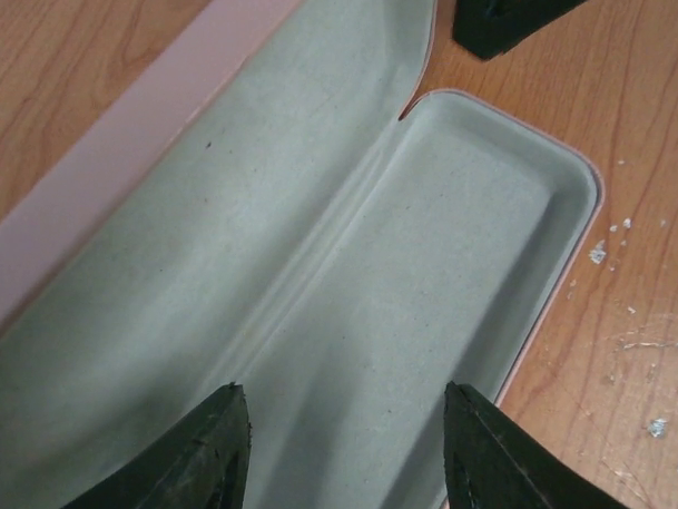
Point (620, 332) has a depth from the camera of 140 millimetres.
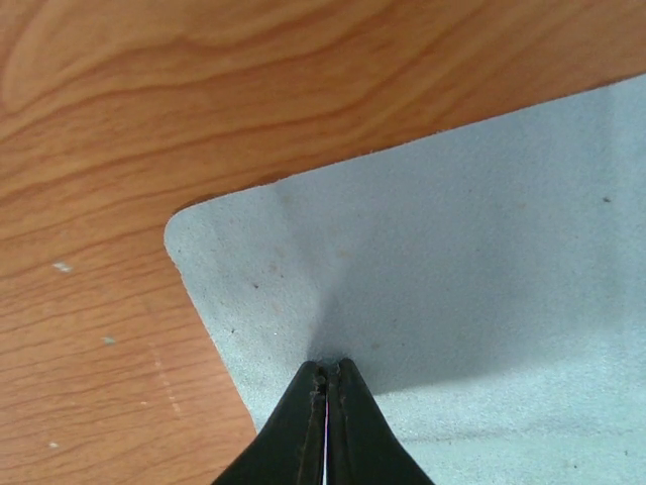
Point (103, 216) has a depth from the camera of 91 millimetres.
